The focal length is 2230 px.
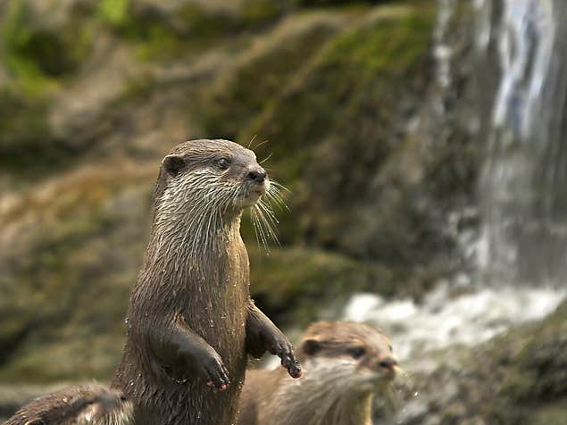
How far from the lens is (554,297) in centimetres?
1330

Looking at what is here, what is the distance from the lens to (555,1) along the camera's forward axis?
47.3 ft

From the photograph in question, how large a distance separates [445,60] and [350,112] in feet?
2.64

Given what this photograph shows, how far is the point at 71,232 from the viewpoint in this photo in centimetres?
1725

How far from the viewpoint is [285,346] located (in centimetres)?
708

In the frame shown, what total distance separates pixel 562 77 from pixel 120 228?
4302 mm

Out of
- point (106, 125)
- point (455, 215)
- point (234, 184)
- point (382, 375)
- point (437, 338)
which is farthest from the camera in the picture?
point (106, 125)

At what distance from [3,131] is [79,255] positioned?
2789mm

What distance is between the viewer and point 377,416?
11.1m

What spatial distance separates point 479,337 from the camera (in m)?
12.4

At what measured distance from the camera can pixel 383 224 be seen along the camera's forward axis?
51.5 ft

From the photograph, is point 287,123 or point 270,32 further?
point 270,32

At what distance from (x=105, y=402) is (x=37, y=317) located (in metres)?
10.1

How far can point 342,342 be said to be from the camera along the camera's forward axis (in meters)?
8.60

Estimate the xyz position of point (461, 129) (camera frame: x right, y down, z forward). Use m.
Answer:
(1.25, -0.58, 15.73)

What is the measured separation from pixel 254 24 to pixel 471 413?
35.3 ft

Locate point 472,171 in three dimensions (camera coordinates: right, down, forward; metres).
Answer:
(1.31, -0.28, 15.51)

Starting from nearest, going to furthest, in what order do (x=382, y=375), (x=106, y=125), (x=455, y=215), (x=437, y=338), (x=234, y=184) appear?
(x=234, y=184)
(x=382, y=375)
(x=437, y=338)
(x=455, y=215)
(x=106, y=125)

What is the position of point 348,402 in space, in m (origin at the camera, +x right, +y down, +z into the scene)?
(0.25, 0.72, 8.51)

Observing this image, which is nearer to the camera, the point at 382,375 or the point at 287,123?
the point at 382,375

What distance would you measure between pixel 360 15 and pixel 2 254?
11.7ft

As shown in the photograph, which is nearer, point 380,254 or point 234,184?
point 234,184

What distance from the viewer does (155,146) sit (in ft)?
62.3
